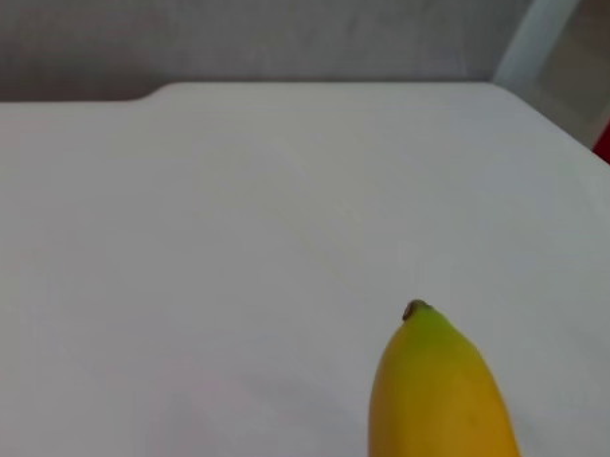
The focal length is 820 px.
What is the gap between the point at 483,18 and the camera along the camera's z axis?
0.777m

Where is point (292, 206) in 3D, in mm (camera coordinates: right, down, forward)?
(-8, -14, 530)

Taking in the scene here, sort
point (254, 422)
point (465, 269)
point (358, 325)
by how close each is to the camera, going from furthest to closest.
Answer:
point (465, 269) > point (358, 325) > point (254, 422)

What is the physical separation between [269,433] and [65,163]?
217 millimetres

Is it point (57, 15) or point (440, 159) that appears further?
point (440, 159)

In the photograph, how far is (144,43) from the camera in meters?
0.608

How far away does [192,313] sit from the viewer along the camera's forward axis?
16.53 inches

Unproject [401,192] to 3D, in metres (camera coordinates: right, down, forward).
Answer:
(0.069, -0.026, 0.595)

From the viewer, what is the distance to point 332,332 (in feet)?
1.458

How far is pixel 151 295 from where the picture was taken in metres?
0.421

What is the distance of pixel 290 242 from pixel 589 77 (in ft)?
5.051

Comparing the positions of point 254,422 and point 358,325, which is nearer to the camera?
point 254,422

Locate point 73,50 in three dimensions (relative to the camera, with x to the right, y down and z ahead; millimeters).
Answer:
(-167, -129, 583)

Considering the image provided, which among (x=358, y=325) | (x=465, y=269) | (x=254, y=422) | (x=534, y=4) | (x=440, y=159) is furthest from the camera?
(x=534, y=4)

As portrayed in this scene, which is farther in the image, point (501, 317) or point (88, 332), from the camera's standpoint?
point (501, 317)

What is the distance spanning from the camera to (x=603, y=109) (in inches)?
72.79

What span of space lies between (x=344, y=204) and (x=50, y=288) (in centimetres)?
22.0

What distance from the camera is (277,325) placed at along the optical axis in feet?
1.425

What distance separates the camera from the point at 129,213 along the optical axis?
470mm

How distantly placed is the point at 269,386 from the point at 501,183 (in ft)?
1.105

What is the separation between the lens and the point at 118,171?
0.501 metres

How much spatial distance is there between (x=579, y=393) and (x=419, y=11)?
38.3cm

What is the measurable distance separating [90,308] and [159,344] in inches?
1.52
